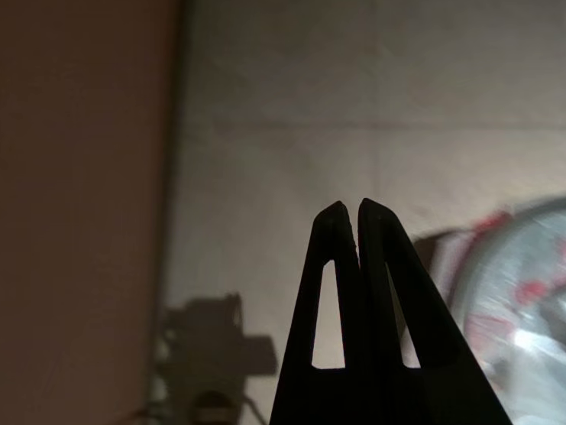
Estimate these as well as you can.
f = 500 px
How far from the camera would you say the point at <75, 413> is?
18.9 inches

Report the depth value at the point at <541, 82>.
31.0 inches

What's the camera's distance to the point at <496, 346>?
17.9 inches

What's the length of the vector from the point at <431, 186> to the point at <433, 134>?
3.4 inches

